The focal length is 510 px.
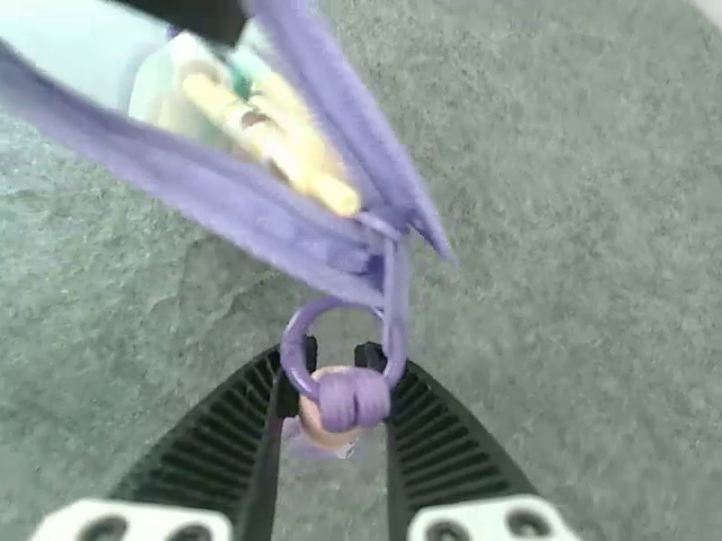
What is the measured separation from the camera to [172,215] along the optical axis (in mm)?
269

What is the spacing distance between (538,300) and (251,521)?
0.248 metres

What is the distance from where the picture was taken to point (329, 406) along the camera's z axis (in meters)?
0.100

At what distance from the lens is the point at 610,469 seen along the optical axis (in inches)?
11.20

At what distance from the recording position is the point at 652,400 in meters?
0.297

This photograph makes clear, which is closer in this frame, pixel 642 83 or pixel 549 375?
pixel 549 375

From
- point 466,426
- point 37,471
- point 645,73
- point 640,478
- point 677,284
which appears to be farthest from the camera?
point 645,73

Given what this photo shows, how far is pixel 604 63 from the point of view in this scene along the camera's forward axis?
1.110ft

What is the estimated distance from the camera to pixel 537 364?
0.289 meters

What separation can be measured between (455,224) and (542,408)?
0.374 feet

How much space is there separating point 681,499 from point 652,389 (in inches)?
2.47

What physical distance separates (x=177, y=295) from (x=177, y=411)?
0.190ft

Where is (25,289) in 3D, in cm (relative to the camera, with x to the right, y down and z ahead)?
(-17.0, 0.9, 25.0)

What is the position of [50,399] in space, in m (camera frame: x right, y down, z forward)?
(-0.154, 0.061, 0.243)

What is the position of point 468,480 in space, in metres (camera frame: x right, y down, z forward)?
(0.016, 0.035, 0.085)

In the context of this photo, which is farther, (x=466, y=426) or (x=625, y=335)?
(x=625, y=335)

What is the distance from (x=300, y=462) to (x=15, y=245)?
0.586 ft

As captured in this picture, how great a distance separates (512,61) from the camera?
326 millimetres

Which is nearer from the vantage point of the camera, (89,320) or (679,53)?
(89,320)

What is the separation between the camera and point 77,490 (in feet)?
0.781

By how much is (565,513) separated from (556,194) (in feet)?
0.596

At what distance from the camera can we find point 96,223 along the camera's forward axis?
0.858 feet

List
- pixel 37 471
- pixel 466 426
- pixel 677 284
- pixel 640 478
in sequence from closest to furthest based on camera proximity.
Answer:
pixel 466 426, pixel 37 471, pixel 640 478, pixel 677 284
